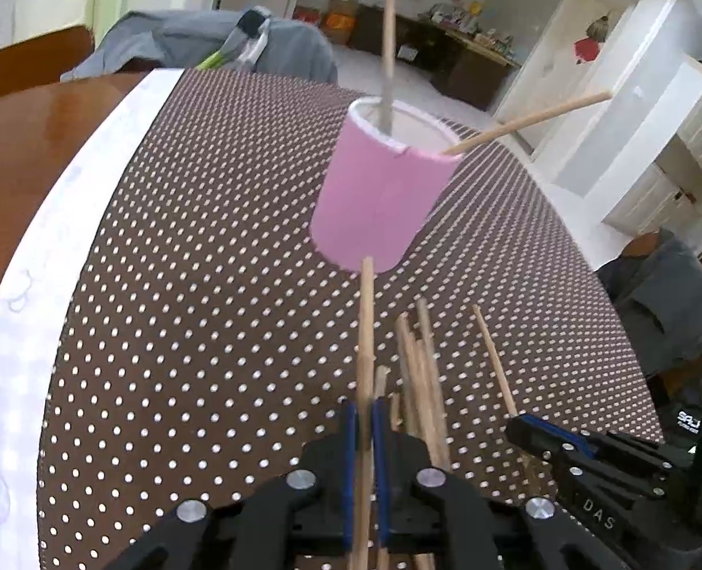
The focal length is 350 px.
Input: So how far away from us is the spot at column 133, row 497 in this picture? No need to be exact.
Output: 0.12 m
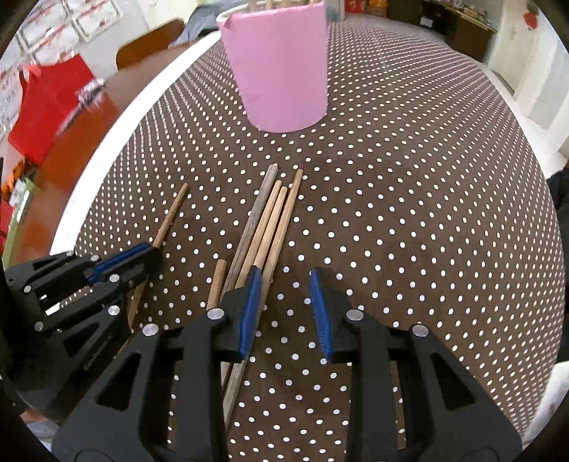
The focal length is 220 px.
Input: So how far away from us is the spot at column 290, row 210 in this picture? No need to be exact.
Output: 0.15 m
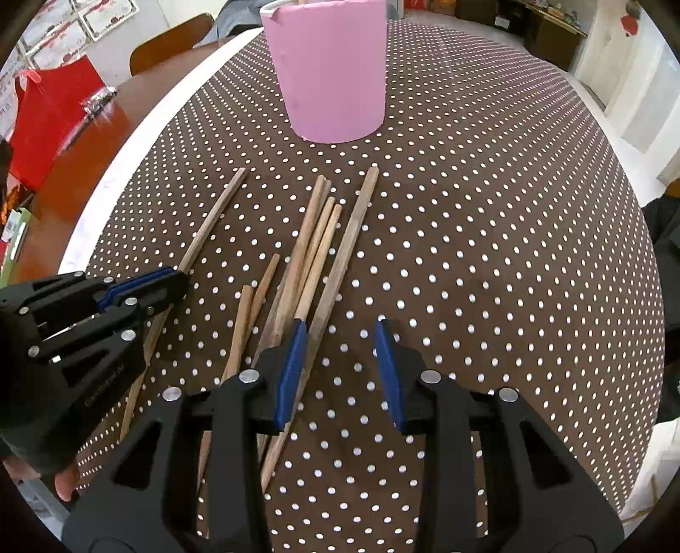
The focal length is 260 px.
Input: So how far away from us is the spot at column 273, row 446 in this picture? No need to be exact.
Output: 0.11 m
